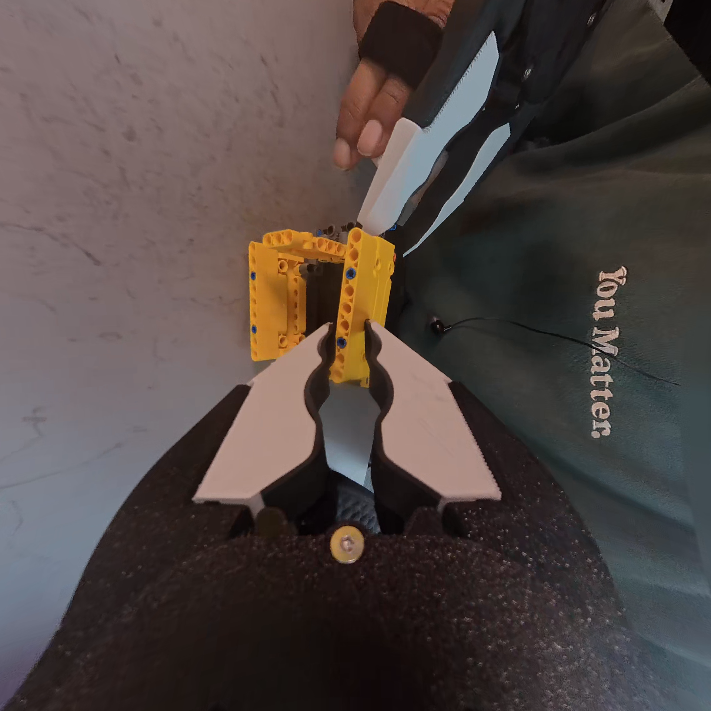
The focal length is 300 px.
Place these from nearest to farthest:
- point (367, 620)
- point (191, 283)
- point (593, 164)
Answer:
point (367, 620)
point (191, 283)
point (593, 164)

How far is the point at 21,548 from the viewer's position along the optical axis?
0.437 feet

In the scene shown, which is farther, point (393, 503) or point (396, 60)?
point (396, 60)

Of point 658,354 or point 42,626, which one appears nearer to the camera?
point 42,626

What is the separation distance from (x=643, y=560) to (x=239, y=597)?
0.311 meters

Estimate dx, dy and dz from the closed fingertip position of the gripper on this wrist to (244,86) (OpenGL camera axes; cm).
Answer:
(-6.0, 13.1, -0.8)

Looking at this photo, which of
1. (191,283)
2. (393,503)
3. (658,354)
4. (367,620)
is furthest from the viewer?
(658,354)

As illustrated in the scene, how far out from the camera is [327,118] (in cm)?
20.5

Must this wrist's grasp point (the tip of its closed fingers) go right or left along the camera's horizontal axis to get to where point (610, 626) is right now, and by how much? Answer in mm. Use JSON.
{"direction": "right", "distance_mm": 39}

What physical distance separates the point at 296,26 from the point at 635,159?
27.1 cm

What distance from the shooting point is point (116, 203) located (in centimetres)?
13.2

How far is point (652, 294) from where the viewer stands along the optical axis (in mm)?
209

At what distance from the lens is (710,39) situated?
111 mm

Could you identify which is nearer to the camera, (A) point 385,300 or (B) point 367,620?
(B) point 367,620

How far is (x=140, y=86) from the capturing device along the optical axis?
13.0cm

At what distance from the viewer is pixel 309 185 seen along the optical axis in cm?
20.6

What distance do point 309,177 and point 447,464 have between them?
206 millimetres

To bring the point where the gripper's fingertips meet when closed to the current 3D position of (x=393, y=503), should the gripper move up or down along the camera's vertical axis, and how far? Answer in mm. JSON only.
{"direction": "down", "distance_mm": 52}

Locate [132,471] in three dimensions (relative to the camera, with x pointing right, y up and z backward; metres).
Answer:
(-0.120, -0.062, -0.160)

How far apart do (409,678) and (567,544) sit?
0.123ft

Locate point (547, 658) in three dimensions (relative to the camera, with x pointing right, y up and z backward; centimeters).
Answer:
(2.6, -4.1, -4.0)

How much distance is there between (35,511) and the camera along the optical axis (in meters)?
0.134

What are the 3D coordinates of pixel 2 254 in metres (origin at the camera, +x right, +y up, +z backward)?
(-0.131, 0.038, -0.111)

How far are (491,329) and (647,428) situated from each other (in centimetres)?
12.5

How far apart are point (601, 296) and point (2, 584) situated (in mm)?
382

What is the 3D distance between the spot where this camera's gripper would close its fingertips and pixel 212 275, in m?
0.089

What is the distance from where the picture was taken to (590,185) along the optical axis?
0.240 metres
